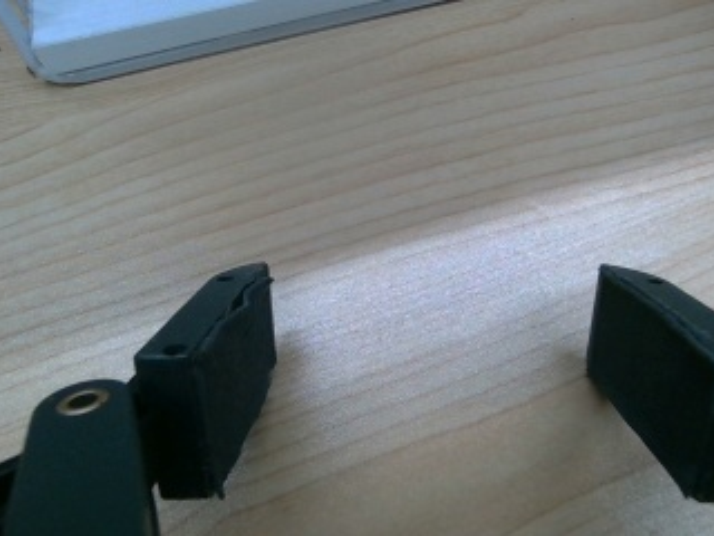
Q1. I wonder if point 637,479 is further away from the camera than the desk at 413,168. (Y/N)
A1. N.

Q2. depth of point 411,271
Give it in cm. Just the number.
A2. 11.6

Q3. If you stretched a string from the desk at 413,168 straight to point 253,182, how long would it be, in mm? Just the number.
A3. 43

